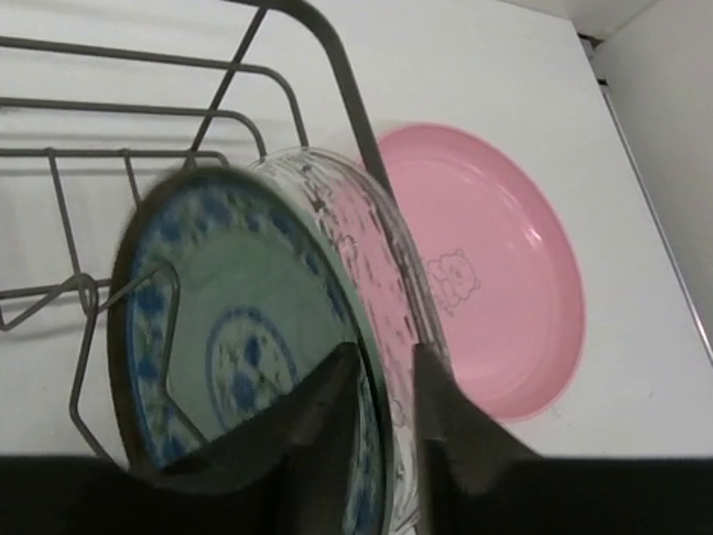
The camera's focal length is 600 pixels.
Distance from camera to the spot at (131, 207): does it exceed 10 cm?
yes
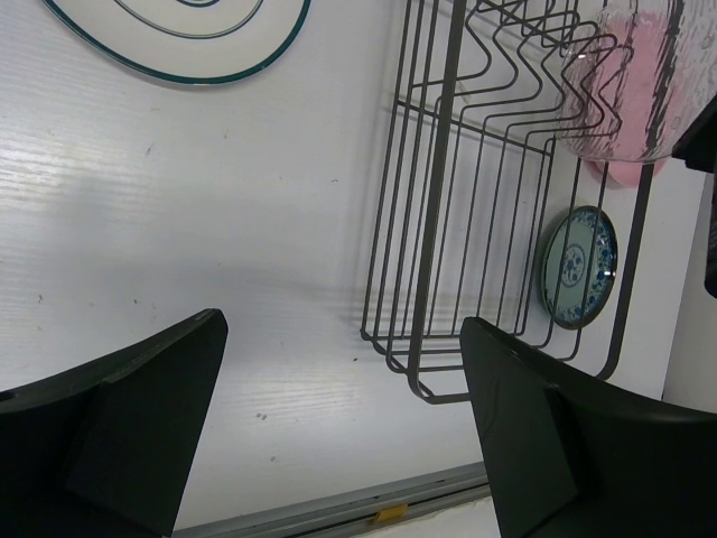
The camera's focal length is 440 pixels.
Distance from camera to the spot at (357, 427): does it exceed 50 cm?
no
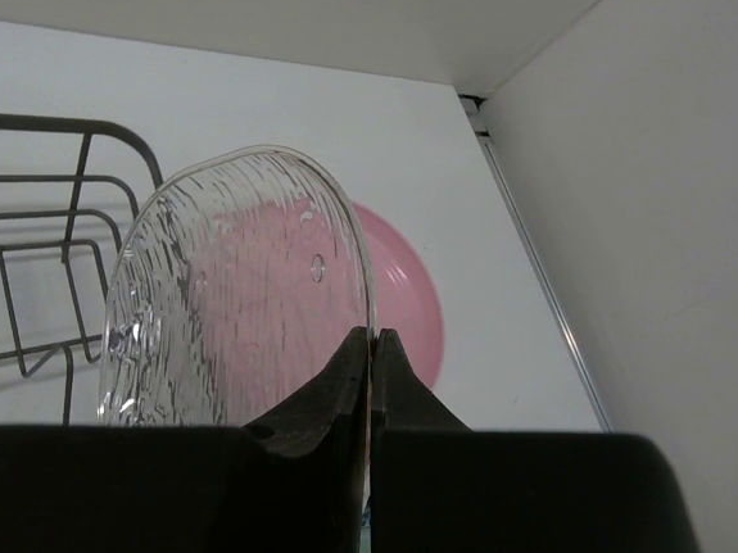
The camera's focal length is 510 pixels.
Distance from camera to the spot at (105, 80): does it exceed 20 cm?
yes
